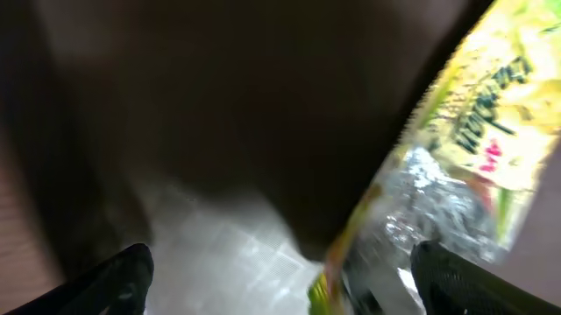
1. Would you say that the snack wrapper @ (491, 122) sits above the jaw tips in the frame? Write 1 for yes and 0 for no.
1
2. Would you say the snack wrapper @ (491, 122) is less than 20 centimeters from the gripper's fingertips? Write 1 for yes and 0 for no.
1
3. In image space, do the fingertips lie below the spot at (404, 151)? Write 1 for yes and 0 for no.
1
